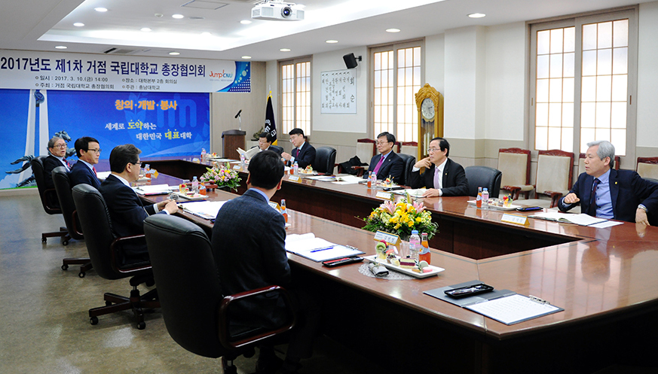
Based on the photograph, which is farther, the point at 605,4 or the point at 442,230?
the point at 605,4

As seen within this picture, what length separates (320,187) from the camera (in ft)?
18.6

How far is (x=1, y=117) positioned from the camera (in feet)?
33.0

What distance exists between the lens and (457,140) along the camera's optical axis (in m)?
7.76

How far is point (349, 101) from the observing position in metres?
10.0

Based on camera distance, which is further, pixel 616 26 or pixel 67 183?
pixel 616 26

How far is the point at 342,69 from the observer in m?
10.1

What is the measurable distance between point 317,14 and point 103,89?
5266 millimetres

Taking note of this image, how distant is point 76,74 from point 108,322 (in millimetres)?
8144

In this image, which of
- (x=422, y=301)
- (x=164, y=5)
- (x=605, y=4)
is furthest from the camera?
(x=164, y=5)

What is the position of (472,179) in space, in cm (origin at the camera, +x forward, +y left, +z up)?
(503, -129, 7)

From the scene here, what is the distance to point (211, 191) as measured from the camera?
518 cm

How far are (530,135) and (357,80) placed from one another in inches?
139

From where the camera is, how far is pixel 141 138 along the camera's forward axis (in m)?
11.5

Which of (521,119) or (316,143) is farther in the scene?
(316,143)

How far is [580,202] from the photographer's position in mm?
4032

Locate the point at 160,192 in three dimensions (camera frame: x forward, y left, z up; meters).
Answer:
(5.10, 1.54, -0.05)

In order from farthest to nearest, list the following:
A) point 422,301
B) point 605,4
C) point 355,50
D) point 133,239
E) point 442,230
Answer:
point 355,50 → point 605,4 → point 442,230 → point 133,239 → point 422,301

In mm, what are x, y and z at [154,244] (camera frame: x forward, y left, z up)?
(2322, 725, -241)

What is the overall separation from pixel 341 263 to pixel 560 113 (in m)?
5.26

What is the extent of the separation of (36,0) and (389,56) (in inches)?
212

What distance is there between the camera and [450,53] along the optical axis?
7707 mm

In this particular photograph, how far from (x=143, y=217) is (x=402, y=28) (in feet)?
16.9
